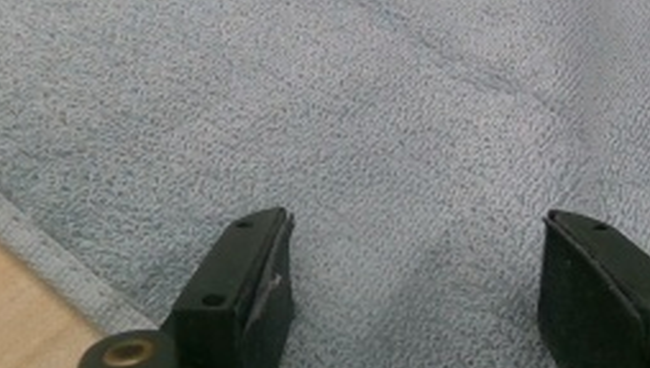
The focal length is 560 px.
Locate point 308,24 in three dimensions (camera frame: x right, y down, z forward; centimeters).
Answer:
(-0.4, -4.7, 16.8)

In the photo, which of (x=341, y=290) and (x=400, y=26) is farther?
(x=400, y=26)

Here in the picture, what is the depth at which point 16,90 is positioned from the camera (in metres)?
0.133

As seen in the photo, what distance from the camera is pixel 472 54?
16.3 cm

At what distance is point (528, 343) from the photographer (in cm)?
9.5

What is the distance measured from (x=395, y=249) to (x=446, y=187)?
0.023m

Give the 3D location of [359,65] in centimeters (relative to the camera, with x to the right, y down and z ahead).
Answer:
(1.0, -3.3, 15.8)

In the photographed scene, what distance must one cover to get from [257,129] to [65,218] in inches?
1.78

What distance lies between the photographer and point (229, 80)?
146 mm

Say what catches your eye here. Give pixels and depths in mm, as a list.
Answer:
- towel (461, 65): 160 mm

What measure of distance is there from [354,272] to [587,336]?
0.041 m

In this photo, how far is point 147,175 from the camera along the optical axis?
120 mm

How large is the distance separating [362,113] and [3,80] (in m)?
0.084

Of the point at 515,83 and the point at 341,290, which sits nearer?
the point at 341,290

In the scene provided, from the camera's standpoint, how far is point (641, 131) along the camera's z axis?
0.149 metres

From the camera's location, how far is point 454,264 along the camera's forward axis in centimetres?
10.5

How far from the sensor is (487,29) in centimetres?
17.1
